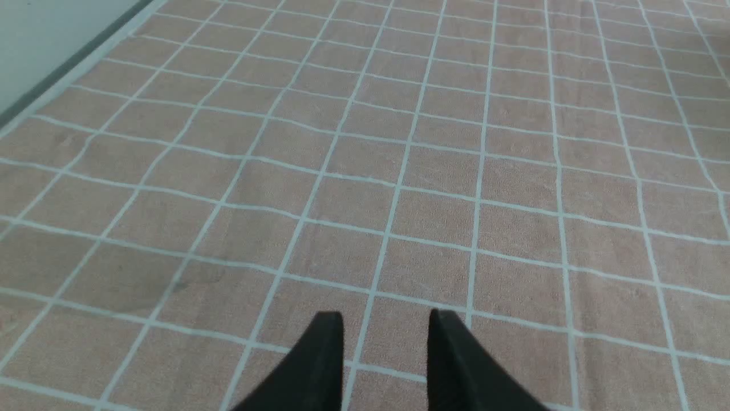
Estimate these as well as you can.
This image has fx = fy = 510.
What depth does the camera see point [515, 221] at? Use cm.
28.4 cm

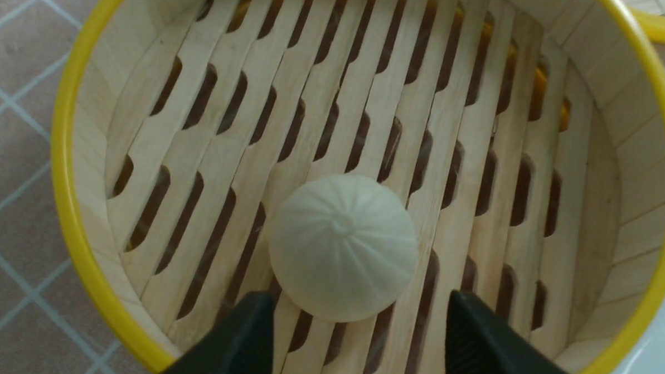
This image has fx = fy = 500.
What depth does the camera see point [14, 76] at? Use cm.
24.4 cm

